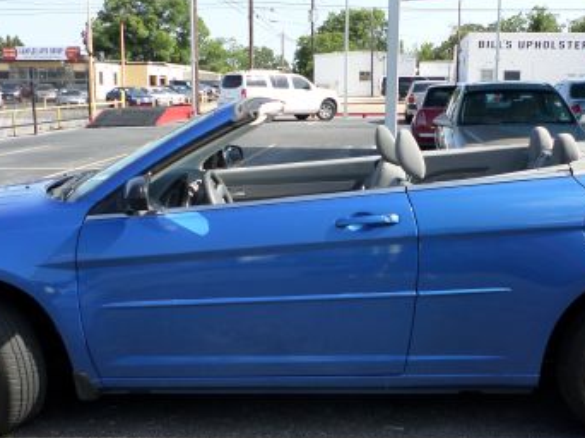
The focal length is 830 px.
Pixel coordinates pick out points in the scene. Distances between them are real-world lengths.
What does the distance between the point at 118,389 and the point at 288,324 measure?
2.79ft

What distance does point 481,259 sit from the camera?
347 cm

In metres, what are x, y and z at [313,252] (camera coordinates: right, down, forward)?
(0.09, 0.14, 3.53)

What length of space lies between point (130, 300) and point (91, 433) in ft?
2.42

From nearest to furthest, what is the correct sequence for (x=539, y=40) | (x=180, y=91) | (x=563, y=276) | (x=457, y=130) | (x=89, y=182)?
(x=563, y=276), (x=89, y=182), (x=457, y=130), (x=539, y=40), (x=180, y=91)

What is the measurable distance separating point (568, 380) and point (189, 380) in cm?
168

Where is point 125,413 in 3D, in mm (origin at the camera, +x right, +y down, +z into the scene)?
(-823, 962, 4131)

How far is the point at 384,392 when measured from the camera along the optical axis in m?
3.72

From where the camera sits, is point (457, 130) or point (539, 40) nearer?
point (457, 130)

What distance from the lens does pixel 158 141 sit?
4.02 metres

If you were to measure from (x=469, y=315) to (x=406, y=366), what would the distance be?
1.18ft

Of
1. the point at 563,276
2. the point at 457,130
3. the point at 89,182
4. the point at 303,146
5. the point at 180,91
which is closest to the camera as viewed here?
the point at 563,276

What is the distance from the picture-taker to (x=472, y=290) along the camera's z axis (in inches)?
137

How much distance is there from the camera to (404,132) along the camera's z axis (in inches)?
152

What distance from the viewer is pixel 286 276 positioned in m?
3.55

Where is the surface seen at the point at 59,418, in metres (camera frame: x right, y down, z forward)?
(-1.14, 0.98, 4.10)

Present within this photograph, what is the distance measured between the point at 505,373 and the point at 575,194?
0.84 m

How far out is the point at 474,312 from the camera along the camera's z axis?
3514mm

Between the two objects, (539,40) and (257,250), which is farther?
(539,40)

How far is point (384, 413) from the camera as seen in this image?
13.2 ft

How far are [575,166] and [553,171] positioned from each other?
13 centimetres

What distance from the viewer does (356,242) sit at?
138 inches
